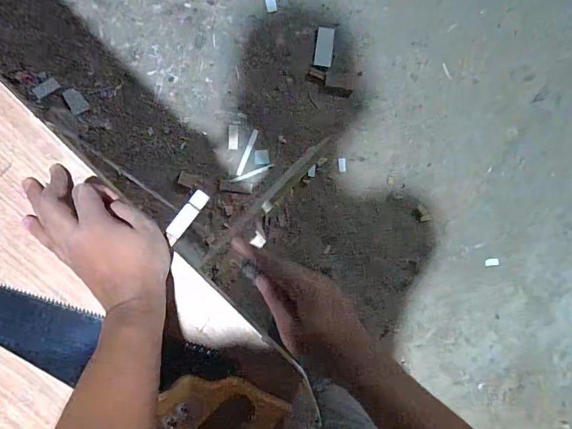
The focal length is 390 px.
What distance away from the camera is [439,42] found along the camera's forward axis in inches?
45.34

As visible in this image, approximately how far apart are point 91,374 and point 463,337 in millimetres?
1222

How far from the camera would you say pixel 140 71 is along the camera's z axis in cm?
107.9

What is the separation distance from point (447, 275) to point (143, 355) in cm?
109.6

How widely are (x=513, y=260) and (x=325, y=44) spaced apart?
89.3cm

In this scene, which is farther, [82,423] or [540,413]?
[540,413]

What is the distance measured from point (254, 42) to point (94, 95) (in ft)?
1.548

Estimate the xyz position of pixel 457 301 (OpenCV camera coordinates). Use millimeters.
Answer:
(544, 277, 1224)

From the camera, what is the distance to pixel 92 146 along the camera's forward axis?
105.3 cm

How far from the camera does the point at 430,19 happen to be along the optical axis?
3.777 ft

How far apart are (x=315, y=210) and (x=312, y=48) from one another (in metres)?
0.478

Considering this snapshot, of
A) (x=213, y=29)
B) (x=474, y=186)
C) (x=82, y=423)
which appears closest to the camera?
(x=82, y=423)

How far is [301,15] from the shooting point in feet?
3.663

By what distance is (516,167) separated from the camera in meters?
1.205

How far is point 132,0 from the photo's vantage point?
1057 millimetres

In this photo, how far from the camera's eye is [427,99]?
1174mm

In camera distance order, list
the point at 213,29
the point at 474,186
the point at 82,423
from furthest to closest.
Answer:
the point at 474,186 > the point at 213,29 > the point at 82,423

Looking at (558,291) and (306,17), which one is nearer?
(306,17)

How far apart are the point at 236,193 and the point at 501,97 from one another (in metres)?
0.843

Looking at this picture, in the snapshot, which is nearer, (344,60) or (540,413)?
(344,60)

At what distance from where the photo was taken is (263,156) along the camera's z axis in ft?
3.713

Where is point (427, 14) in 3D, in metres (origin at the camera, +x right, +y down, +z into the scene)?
(0.423, -0.597, 1.149)

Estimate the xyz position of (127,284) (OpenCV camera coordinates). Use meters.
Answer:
(-0.143, 0.063, 0.348)
